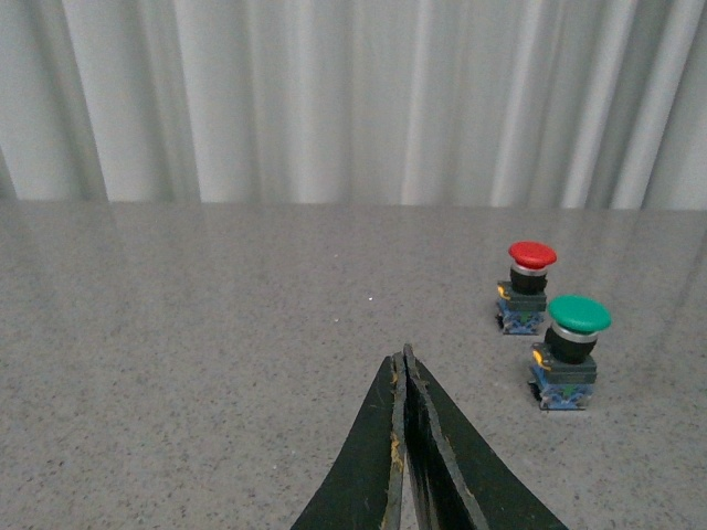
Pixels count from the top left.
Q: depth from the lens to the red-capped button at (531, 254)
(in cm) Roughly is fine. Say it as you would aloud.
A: Thirty-six centimetres
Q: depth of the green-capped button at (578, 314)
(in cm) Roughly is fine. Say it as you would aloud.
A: Twenty-eight centimetres
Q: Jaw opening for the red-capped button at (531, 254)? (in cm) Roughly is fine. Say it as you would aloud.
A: Four centimetres
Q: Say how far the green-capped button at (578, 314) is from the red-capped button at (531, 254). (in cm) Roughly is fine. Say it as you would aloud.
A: Nine centimetres
